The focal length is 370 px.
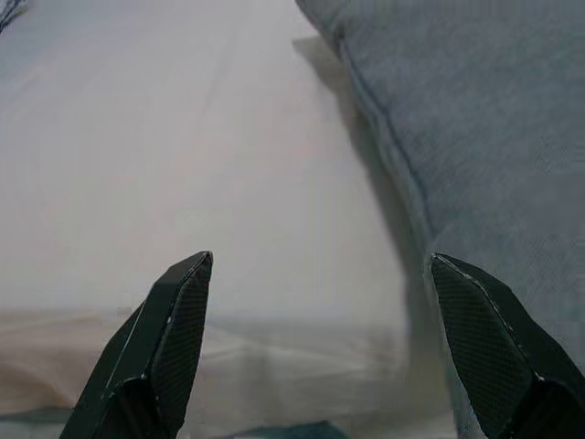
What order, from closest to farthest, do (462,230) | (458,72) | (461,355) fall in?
1. (461,355)
2. (462,230)
3. (458,72)

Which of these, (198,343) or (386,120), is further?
(386,120)

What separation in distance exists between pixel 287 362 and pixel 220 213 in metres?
0.121

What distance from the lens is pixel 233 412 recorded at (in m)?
0.293

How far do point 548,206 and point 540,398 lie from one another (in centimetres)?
11.3

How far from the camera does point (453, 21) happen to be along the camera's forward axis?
0.242 m

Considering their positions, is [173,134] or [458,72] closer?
[458,72]

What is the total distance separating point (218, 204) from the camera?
0.297 meters

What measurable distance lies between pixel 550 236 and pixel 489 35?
0.471ft

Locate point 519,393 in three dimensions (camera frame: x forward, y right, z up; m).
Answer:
(0.070, 0.043, -0.033)

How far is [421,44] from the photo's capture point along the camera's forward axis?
235mm

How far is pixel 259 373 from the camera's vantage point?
24.2 cm

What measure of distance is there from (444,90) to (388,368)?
166 millimetres

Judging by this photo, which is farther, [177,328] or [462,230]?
[462,230]

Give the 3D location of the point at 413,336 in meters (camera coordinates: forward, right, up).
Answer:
(0.221, 0.073, -0.072)

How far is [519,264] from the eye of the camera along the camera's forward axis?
0.478 feet

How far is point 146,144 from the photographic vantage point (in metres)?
0.369

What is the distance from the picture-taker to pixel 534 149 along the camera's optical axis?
170 mm

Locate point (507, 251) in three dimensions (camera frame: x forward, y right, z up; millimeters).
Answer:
(150, 88, -14)

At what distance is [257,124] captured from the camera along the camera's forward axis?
359mm

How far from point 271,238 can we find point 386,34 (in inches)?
6.35

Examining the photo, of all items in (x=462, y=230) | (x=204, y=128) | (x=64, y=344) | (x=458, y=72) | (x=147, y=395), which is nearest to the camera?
(x=147, y=395)

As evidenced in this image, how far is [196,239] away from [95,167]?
0.157 metres
